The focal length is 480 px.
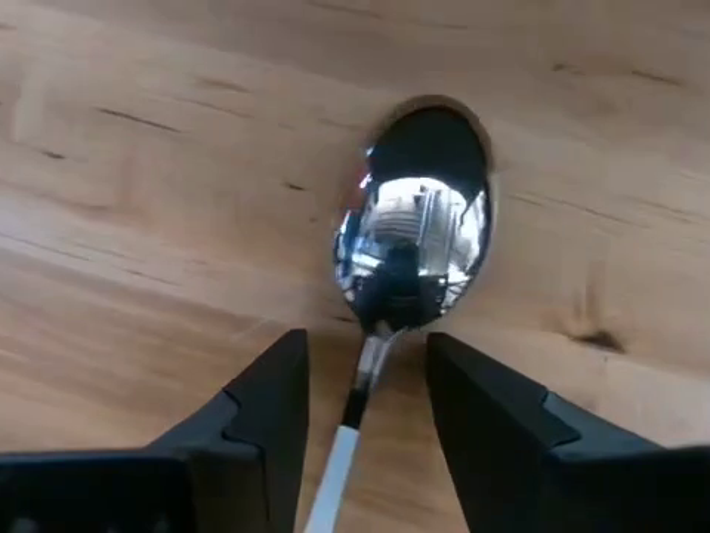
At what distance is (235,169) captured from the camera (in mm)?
109

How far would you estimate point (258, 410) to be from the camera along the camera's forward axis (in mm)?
65

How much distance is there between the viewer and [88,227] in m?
0.108

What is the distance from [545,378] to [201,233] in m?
0.085

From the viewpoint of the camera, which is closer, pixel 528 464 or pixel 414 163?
pixel 528 464

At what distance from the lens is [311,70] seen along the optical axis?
0.357 feet

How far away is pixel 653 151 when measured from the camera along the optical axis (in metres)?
0.110

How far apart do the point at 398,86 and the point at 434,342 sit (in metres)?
0.058

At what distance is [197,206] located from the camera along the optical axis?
4.28 inches

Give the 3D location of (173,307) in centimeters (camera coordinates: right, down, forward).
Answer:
(-4.2, 0.9, 10.9)

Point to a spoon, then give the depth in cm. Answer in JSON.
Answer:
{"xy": [413, 208], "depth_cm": 9.9}

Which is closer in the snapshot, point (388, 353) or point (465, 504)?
point (465, 504)

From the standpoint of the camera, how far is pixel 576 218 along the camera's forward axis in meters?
0.110

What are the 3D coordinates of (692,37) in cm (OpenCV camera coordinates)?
(7.6, -5.2, 11.0)

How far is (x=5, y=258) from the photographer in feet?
0.354

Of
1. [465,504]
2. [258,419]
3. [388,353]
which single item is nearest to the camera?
[258,419]

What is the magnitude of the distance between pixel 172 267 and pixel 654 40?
121mm
